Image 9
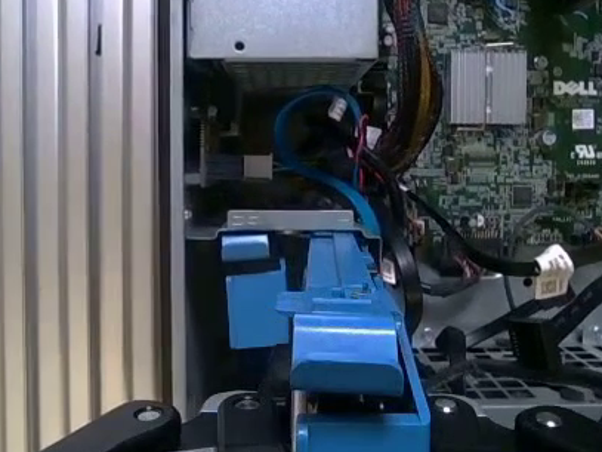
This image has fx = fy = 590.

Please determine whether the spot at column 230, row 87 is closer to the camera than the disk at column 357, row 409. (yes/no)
no
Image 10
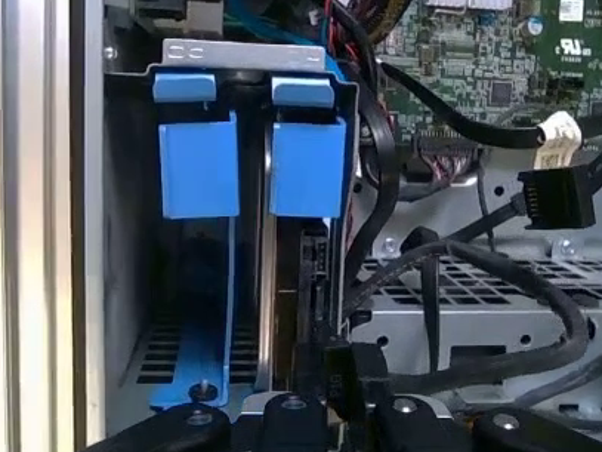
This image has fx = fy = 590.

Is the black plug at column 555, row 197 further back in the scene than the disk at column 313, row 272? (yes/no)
no
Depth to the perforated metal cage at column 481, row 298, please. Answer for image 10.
26 cm
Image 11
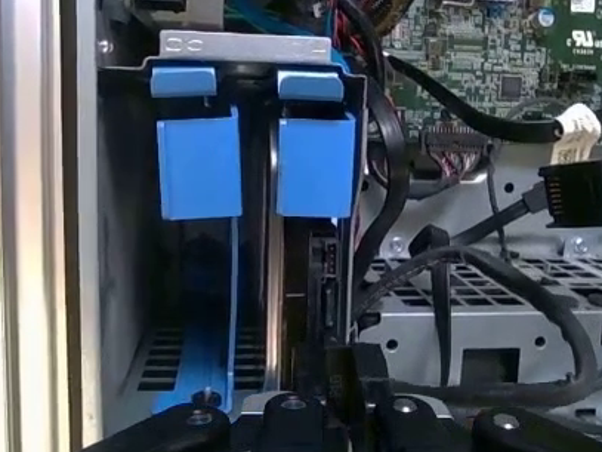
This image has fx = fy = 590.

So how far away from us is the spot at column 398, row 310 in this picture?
23 cm
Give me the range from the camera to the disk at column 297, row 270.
17 cm
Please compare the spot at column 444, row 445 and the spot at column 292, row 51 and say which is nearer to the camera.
the spot at column 444, row 445
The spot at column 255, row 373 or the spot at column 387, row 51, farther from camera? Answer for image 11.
the spot at column 387, row 51
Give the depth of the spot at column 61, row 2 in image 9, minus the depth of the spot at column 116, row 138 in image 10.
18 cm
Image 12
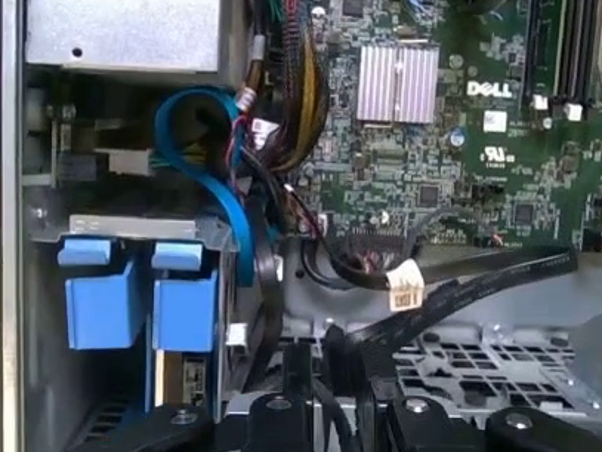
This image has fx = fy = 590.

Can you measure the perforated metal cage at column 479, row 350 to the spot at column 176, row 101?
23 cm
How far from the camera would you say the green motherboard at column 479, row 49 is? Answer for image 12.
33 cm
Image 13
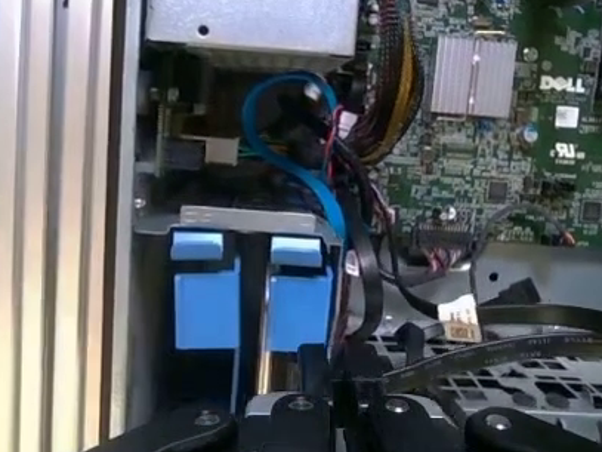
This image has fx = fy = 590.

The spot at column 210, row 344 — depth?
20 cm
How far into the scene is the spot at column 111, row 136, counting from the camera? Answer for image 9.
35 cm
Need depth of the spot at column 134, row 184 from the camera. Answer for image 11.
19 cm
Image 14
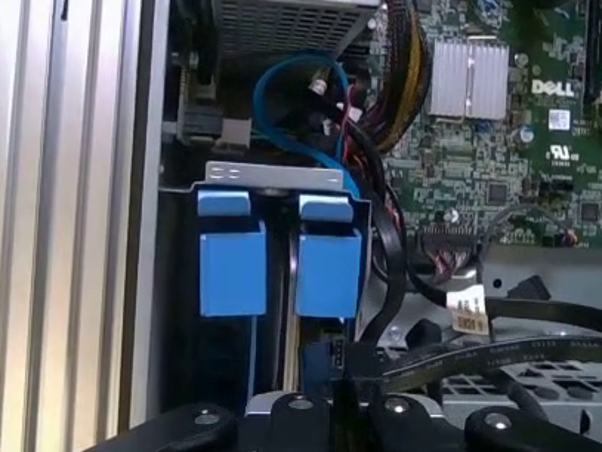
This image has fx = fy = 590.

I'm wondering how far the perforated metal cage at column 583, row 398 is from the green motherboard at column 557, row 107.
16 cm
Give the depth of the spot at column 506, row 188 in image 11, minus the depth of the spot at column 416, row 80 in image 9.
6 cm
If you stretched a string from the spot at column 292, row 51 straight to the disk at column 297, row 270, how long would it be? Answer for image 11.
6 cm
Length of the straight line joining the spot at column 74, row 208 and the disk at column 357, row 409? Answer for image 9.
29 cm
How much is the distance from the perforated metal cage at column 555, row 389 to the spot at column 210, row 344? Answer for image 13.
19 cm
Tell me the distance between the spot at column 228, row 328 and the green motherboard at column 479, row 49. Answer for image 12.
21 cm
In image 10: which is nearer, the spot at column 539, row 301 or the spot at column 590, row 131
the spot at column 590, row 131
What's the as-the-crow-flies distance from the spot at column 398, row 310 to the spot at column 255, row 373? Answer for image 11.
6 cm
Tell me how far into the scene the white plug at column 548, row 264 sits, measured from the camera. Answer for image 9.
22 cm
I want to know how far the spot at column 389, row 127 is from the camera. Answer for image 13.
26 cm
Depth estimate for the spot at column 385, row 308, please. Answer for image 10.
24 cm
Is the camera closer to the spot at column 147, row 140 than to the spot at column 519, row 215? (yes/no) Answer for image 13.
yes
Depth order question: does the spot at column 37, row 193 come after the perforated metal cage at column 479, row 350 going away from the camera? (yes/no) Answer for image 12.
no
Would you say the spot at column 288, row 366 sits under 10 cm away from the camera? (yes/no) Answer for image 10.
no
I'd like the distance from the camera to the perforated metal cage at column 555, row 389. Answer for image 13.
30 cm
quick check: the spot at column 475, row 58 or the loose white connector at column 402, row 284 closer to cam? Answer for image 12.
the loose white connector at column 402, row 284
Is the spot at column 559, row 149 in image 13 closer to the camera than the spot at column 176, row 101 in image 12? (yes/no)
no
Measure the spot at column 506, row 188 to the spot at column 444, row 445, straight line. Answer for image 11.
25 cm
